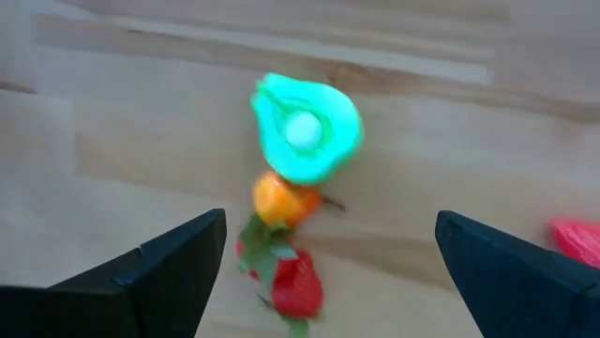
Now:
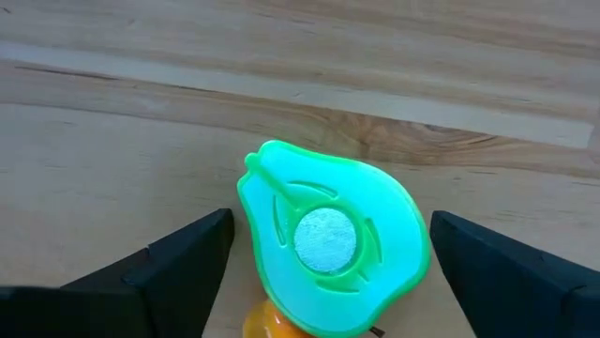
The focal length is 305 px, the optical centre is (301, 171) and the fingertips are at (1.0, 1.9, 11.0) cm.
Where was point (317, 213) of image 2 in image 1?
[298, 115]
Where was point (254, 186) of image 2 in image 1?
[262, 101]
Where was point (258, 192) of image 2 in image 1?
[264, 105]
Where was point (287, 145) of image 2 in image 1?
[281, 76]
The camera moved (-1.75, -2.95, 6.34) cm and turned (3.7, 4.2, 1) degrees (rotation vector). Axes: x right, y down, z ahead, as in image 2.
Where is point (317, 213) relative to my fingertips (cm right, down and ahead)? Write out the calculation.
Same point in image 1: (298, 115)
Lens distortion: small
With the camera's turn undone = (298, 115) rotated by (-3.7, -4.2, -1) degrees = (275, 135)
Disparity in y = 135 − 213 = -78 px
Pixels from centre = 135 − 171 = -36 px
Depth = (focal length × move down − pixels from centre × move ahead) ÷ disparity = (305 × (-2.95) − (-36) × 6.34) ÷ (-78) = (-899.75 − (-228.24)) ÷ (-78) = -671.51 ÷ (-78) = 8.6 cm
Right of the camera = (x − centre x) × depth ÷ focal length = (317 − 301) × 8.6 ÷ 305 = 0.5 cm
Down from the camera = (y − centre y) × depth ÷ focal length = (213 − 171) × 8.6 ÷ 305 = 1.2 cm
From the fingertips = (right, down, depth) − fingertips = (0.5, 1.2, 8.6) − (1.0, 1.9, 11.0) = (-0.5, -0.7, -2.4) cm
Between the fingers? maybe
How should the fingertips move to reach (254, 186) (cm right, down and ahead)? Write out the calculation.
Same point in image 1: (262, 101)
Lens distortion: small
With the camera's turn undone = (262, 101) rotated by (-3.7, -4.2, -1) degrees = (239, 122)
Disparity in y = 122 − 186 = -64 px
Pixels from centre = 122 − 171 = -49 px
Depth = (focal length × move down − pixels from centre × move ahead) ÷ disparity = (305 × (-2.95) − (-49) × 6.34) ÷ (-64) = (-899.75 − (-310.66)) ÷ (-64) = -589.09 ÷ (-64) = 9.2 cm
Right of the camera = (x − centre x) × depth ÷ focal length = (254 − 301) × 9.2 ÷ 305 = -1.4 cm
Down from the camera = (y − centre y) × depth ÷ focal length = (186 − 171) × 9.2 ÷ 305 = 0.5 cm
From the fingertips = (right, down, depth) − fingertips = (-1.4, 0.5, 9.2) − (1.0, 1.9, 11.0) = (-2.4, -1.4, -1.8) cm
Between the fingers? no
